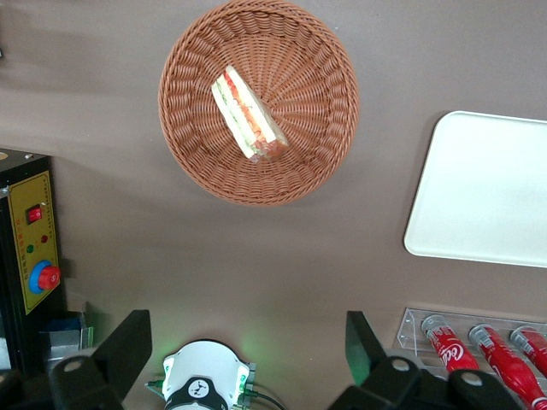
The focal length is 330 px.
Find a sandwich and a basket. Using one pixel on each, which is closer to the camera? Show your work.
Sandwich: pixel (261, 140), depth ~ 42.9 cm
Basket: pixel (284, 51), depth ~ 48.9 cm
Compare the depths: 42.9 < 48.9
Closer to the camera: sandwich
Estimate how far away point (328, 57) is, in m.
0.468
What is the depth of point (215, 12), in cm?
43.6
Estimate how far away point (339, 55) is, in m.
0.451
